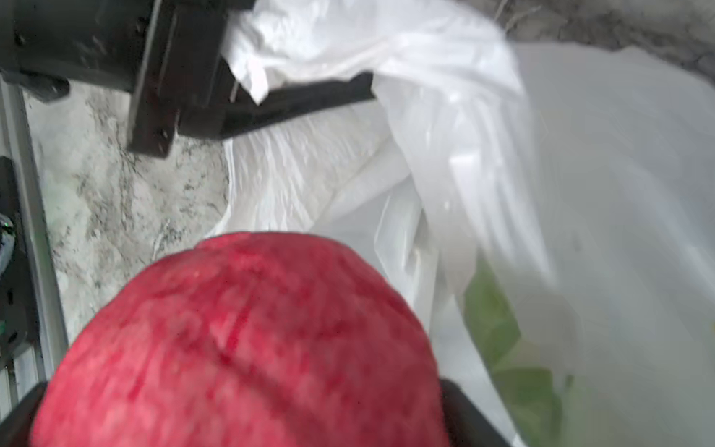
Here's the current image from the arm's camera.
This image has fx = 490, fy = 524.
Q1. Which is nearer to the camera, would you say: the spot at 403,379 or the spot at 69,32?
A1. the spot at 403,379

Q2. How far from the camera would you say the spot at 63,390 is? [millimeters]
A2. 74 mm

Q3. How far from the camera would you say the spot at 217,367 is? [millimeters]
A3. 72 mm

